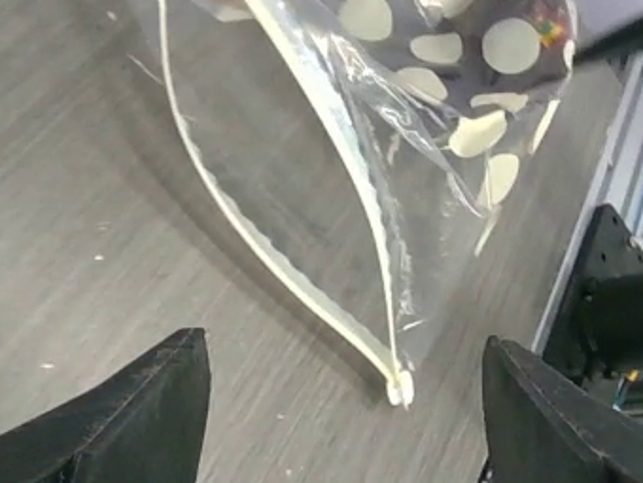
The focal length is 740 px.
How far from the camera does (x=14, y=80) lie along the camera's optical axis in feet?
0.91

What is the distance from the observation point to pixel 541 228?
493 mm

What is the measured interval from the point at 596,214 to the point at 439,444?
247mm

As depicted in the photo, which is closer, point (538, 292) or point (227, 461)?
point (227, 461)

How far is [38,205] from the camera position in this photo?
0.896 ft

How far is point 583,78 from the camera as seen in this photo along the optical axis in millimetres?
584

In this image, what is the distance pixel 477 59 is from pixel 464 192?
82mm

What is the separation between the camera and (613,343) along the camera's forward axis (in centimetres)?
46.2

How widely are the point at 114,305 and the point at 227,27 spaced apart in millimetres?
147

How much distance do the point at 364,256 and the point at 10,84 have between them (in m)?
0.18

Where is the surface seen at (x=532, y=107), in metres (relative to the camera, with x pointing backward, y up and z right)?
(-0.349, 0.063, 0.100)

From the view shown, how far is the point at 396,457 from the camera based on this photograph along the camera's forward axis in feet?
1.17

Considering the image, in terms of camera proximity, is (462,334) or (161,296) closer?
(161,296)

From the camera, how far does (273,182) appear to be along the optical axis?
348 mm

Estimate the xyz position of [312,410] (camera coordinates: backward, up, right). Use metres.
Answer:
(-0.332, -0.076, -0.004)

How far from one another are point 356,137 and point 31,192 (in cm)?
11.9

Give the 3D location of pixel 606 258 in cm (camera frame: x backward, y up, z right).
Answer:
(-52.1, -1.2, 20.3)

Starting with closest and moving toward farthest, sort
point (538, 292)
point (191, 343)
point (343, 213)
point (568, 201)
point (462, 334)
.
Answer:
1. point (191, 343)
2. point (343, 213)
3. point (462, 334)
4. point (538, 292)
5. point (568, 201)

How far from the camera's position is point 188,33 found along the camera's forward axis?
33.6 cm

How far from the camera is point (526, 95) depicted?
0.36 m

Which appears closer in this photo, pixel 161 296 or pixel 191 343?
pixel 191 343

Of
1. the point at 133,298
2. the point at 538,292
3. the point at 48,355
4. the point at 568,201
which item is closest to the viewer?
the point at 48,355
